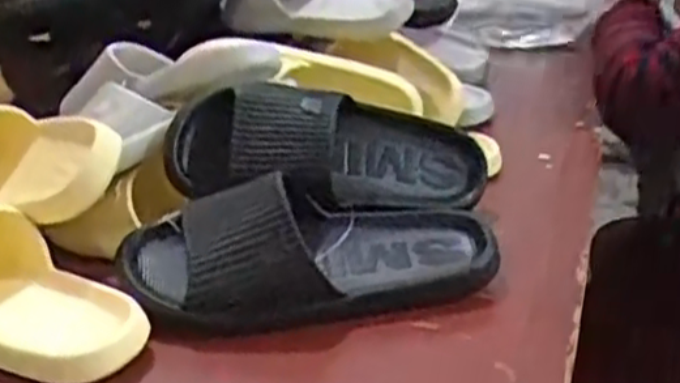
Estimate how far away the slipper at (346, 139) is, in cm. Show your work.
Edges: (164, 137), (485, 157)
Actual size across the line of sight ≈ 26.8 cm
Size in the image = √((485 - 164)² + (157 - 137)²) = 322 px
Focal length ≈ 900 px
Distance = focal length × actual size / size in the image = 900 × 26.8 / 322 = 74.9 cm
